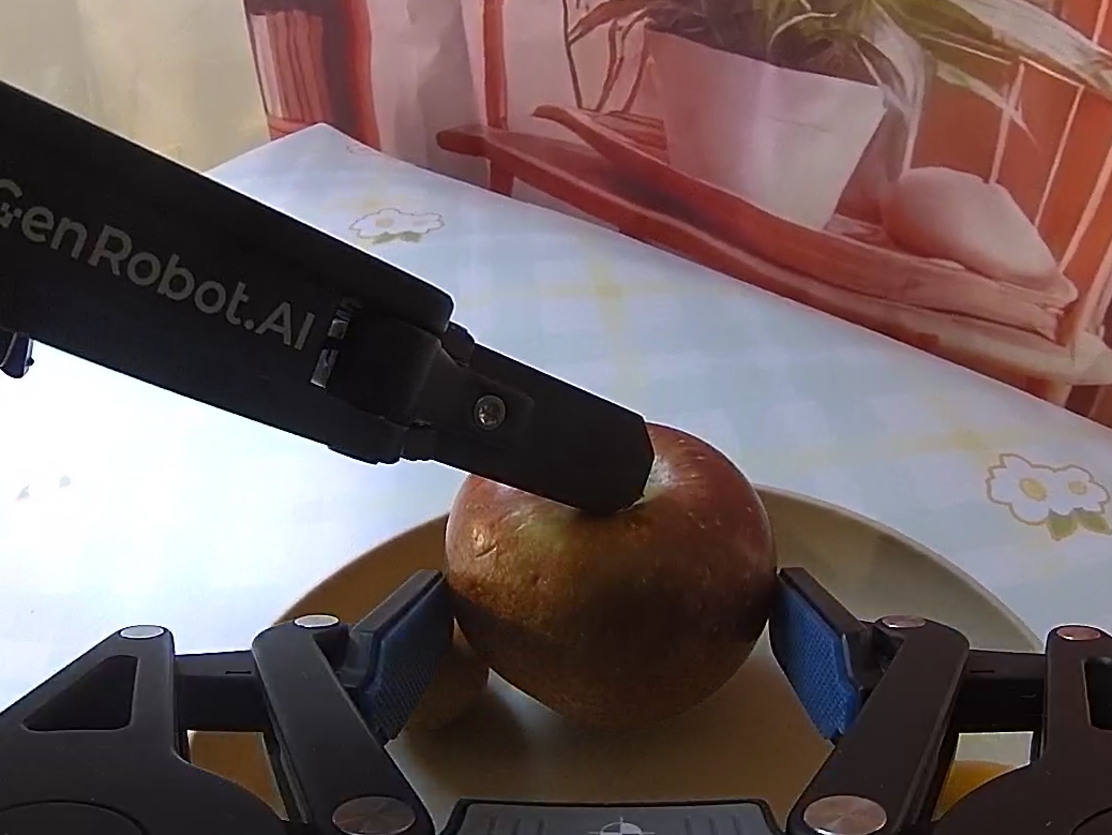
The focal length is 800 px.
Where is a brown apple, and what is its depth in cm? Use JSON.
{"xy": [621, 620], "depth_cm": 11.6}
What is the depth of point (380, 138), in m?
0.587
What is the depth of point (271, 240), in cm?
6.6
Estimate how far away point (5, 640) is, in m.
0.187
